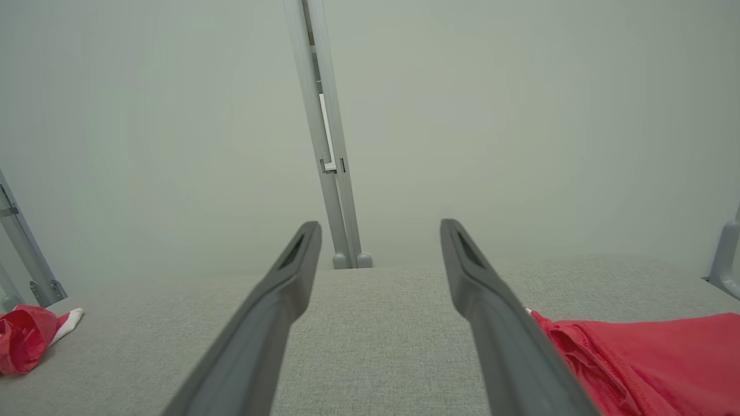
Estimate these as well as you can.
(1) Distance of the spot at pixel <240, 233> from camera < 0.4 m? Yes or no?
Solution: no
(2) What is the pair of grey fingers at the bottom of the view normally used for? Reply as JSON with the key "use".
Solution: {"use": "gripping and picking up objects"}
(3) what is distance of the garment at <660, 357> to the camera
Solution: 0.22 m
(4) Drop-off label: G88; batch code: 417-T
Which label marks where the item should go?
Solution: The item should go to the place labelled G88.
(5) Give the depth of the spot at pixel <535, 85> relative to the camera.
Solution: 0.64 m
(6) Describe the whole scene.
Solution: Two grey gripper fingers reach out over a flat, grey, fabric-like surface. Crumpled red cloth lies at the left and right sides. Behind the surface are pale panels and grey metal posts.
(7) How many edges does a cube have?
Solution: A cube has 12 edges.
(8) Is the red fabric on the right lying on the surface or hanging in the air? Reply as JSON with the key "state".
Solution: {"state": "lying on the surface"}
